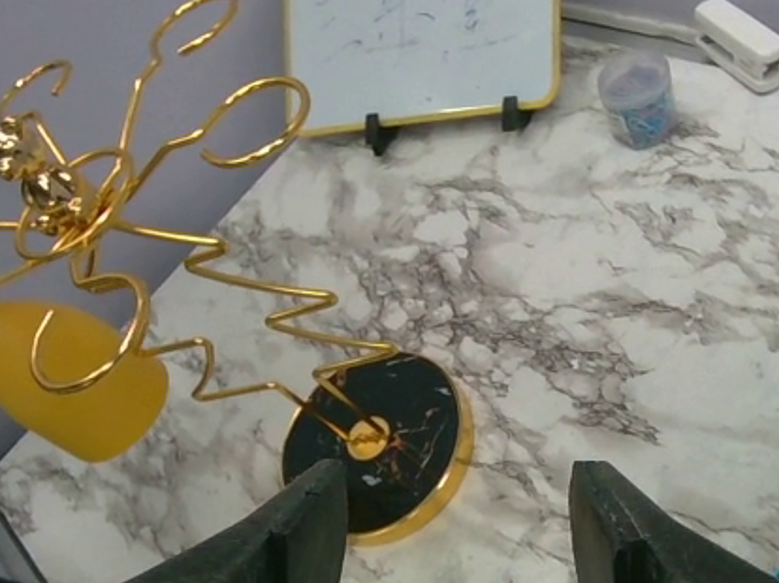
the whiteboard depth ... 0.70m
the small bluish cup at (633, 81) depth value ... 0.60m
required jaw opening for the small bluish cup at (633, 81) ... 0.06m
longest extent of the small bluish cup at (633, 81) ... 0.08m
